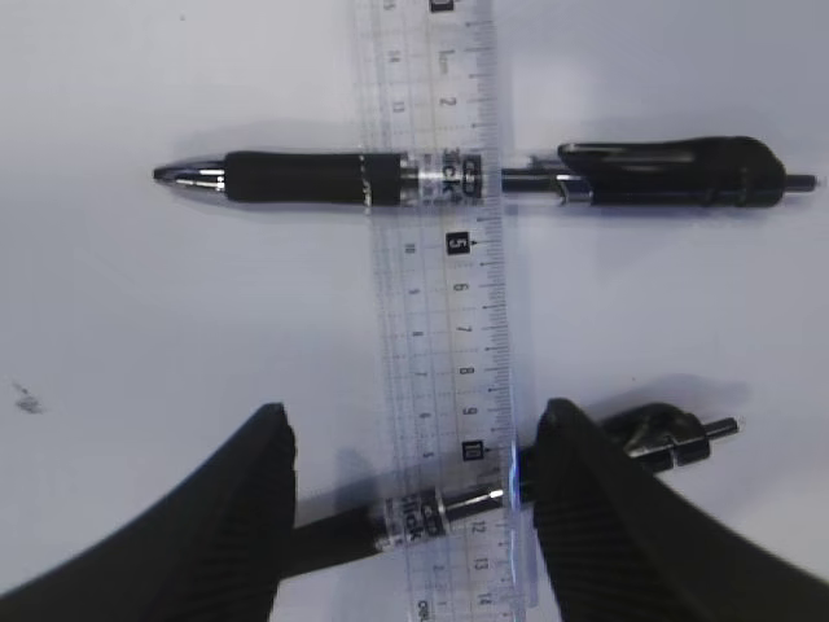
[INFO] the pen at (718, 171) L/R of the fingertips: Right
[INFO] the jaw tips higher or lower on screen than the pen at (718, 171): Lower
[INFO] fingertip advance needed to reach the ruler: 0.042 meters
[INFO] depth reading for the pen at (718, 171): 0.141 meters
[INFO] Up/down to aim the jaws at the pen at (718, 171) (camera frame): Up
